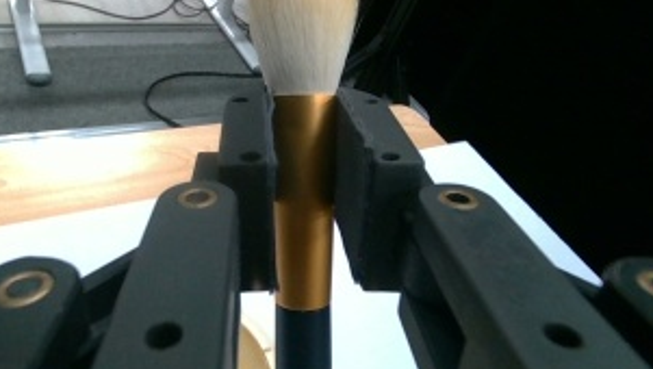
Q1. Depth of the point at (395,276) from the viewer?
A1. Around 9.6 centimeters.

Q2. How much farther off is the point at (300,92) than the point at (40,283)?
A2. I'd say 4.7 centimeters.

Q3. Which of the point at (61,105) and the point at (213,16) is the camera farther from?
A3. The point at (213,16) is further away.

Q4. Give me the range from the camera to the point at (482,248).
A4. Approximately 7.0 centimeters.

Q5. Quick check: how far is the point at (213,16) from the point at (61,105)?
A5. They're about 81.3 centimeters apart.

